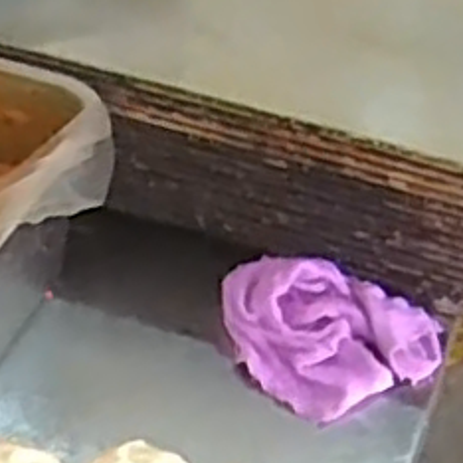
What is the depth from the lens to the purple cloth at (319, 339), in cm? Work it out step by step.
Opposite edges: (225, 276), (429, 380)
Actual span across the line of sight ≈ 16.8 cm
Span in the image = sqrt((429 - 225)^2 + (380 - 276)^2) = 229 px
Focal length ≈ 1130 px
Depth = focal length * actual span / span in the image = 1130 * 16.8 / 229 = 82.9 cm
